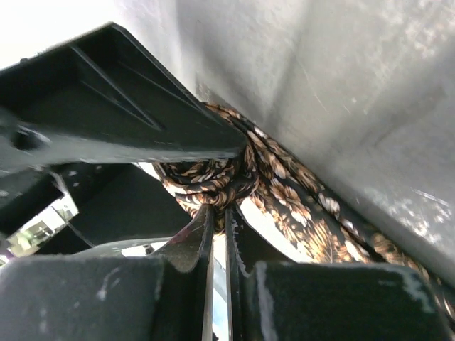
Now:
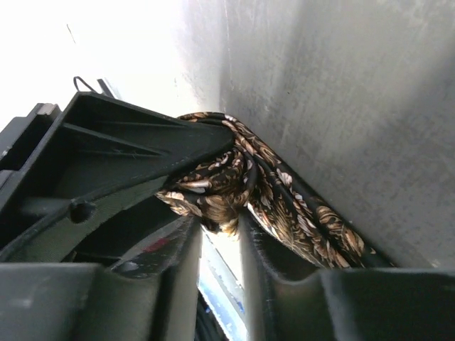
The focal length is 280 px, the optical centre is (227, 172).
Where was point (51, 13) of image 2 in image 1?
out of view
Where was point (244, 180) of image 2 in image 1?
moved
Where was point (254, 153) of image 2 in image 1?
moved
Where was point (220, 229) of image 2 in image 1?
moved
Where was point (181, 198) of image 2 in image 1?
moved
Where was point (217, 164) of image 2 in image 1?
moved
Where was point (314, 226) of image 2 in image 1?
moved
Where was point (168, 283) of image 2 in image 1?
on the gripper
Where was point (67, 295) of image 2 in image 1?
on the gripper
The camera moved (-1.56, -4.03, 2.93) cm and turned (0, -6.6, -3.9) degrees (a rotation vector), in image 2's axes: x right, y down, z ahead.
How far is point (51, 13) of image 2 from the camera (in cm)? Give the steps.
Same point in image 1: out of view, so can't triangulate
Depth by eye ~ 62.0 cm
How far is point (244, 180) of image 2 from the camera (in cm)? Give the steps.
Same point in image 1: it moved, so can't triangulate
Depth by eye ~ 13.0 cm
